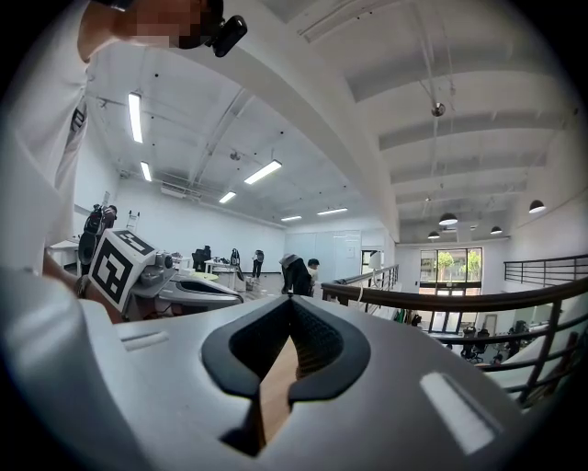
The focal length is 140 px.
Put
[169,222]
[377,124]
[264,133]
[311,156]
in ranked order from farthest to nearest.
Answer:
[169,222], [311,156], [264,133], [377,124]

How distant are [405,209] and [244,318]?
591.9cm

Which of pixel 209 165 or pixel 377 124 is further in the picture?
pixel 209 165

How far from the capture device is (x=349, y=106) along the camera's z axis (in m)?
1.611

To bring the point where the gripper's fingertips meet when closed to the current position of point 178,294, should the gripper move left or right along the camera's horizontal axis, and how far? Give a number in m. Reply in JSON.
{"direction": "left", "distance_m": 0.125}

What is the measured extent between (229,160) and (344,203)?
4086 millimetres

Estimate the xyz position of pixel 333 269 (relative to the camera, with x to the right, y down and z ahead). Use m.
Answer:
(1.450, 1.391, 4.802)

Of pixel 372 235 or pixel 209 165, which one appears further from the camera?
pixel 372 235

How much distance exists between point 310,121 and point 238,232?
5331 mm

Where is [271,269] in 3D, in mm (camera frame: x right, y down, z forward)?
(-928, 1621, 5535)

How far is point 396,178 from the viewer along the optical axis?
313.2cm

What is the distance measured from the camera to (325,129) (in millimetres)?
896

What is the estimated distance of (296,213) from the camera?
5.927 metres

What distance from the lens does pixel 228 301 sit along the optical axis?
0.499 ft

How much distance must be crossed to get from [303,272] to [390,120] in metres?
3.112

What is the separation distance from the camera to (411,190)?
11.000 feet

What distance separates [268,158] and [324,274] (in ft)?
13.857

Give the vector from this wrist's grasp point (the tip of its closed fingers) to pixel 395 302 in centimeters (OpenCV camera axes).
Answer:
(52.4, 31.1, 45.8)

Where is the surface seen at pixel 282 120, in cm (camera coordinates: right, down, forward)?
(-20.9, -200.9, 213.6)

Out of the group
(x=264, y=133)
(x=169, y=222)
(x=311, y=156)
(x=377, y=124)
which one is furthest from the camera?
(x=169, y=222)

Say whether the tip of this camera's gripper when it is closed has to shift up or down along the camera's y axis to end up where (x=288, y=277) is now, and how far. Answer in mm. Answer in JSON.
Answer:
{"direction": "down", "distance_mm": 734}

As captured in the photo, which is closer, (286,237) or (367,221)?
(367,221)

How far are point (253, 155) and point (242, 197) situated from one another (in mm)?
2659

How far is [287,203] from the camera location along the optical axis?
19.499 ft

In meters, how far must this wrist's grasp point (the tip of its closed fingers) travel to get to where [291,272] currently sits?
2.175

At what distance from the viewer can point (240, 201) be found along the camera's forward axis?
547.1 cm

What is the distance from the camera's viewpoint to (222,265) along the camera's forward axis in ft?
10.522
